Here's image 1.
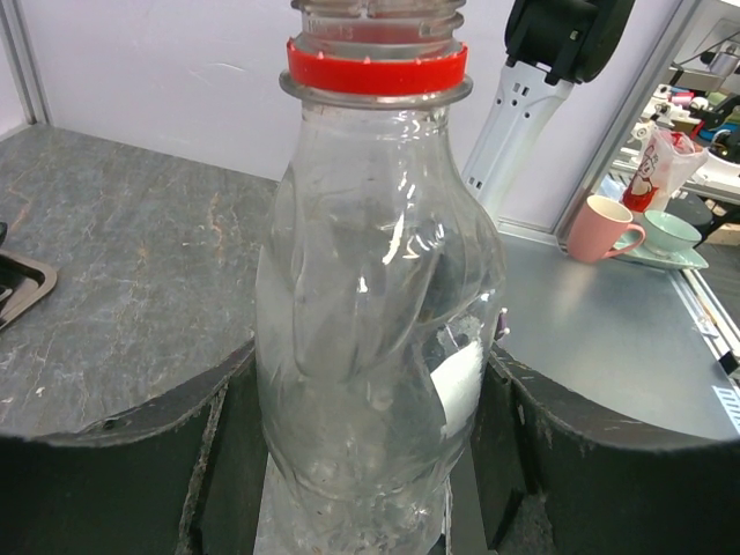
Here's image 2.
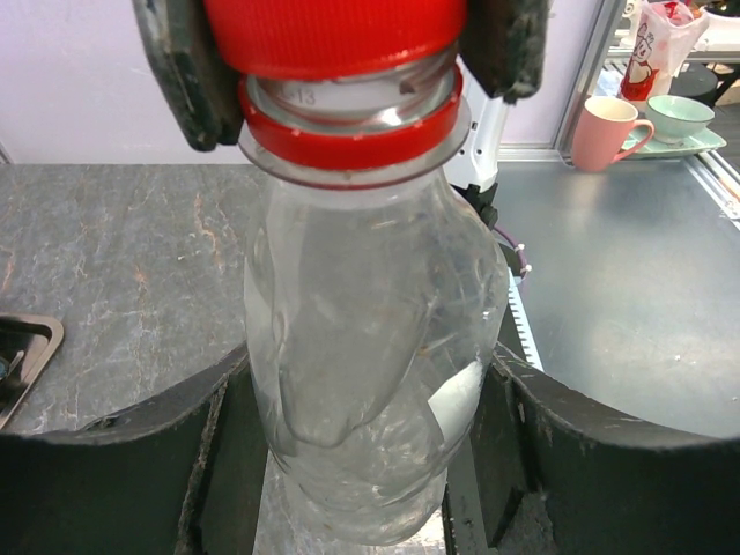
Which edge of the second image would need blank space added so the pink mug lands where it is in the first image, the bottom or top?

top

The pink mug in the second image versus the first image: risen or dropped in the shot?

risen

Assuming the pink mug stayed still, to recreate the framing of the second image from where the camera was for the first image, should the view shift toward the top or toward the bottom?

toward the bottom

